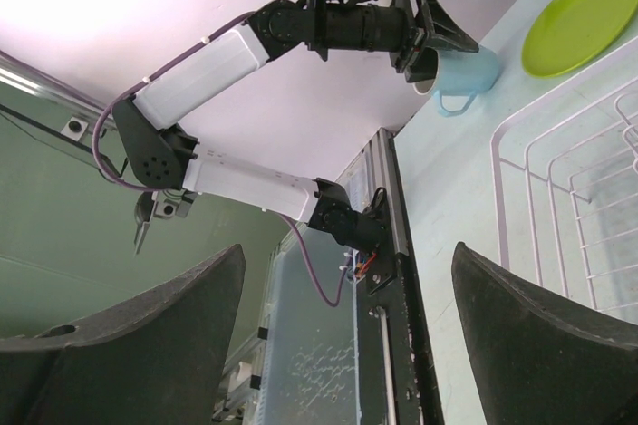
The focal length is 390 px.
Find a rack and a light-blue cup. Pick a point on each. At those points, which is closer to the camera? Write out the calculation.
Rack: pixel (626, 217), depth: about 34.7 cm
Light-blue cup: pixel (468, 69), depth: about 56.3 cm
Comparison: 34.7 < 56.3
Answer: rack
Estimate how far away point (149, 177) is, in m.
0.532
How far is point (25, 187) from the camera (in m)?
1.062
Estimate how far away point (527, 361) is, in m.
0.085
